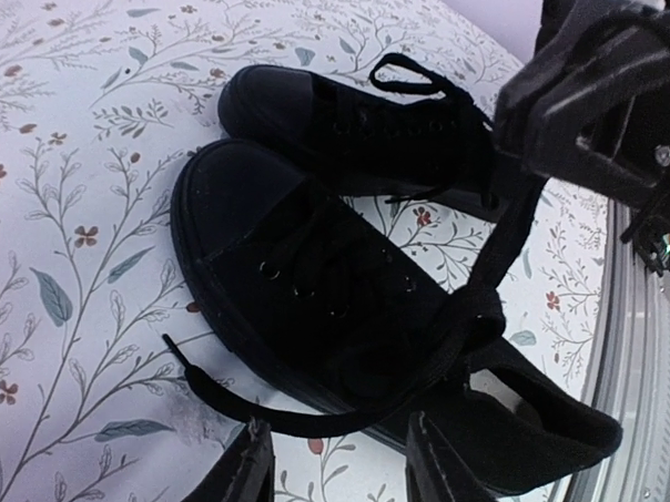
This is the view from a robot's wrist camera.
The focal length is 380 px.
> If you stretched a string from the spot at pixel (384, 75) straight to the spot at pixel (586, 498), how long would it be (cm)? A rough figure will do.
About 40 cm.
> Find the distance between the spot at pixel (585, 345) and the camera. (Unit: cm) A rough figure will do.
About 26 cm.
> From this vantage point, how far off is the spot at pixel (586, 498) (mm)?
About 187 mm.
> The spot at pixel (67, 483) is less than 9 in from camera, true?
Yes.
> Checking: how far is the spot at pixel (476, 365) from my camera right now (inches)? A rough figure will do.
About 6 in.
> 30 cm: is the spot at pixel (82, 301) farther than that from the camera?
No.
